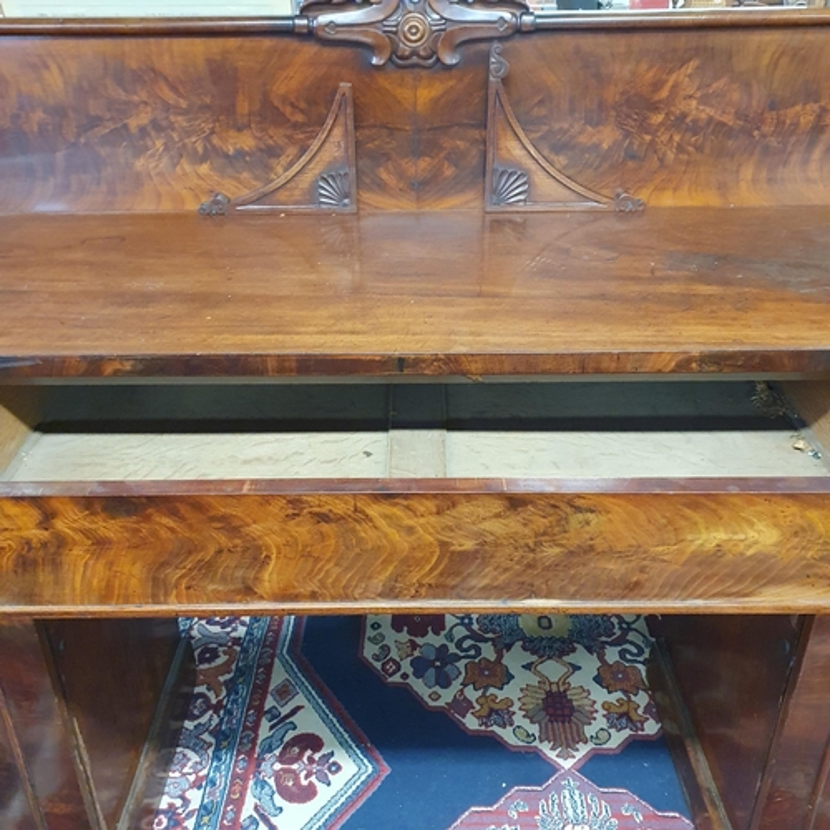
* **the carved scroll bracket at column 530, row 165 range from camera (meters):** 1.837
